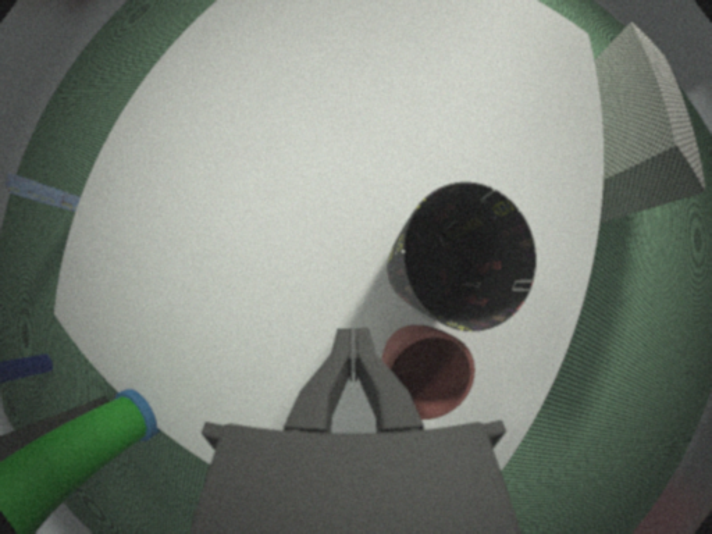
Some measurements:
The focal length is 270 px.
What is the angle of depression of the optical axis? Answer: about 86 deg
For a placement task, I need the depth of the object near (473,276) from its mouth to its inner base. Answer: about 14 cm
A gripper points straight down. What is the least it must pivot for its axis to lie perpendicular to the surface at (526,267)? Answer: about 90 deg
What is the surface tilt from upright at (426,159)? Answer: about 90 deg
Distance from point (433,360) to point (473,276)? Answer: about 11 cm
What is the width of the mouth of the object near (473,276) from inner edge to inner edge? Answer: about 9 cm
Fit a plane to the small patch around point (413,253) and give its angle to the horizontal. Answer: about 0 deg
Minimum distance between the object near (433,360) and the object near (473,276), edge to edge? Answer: about 1 cm
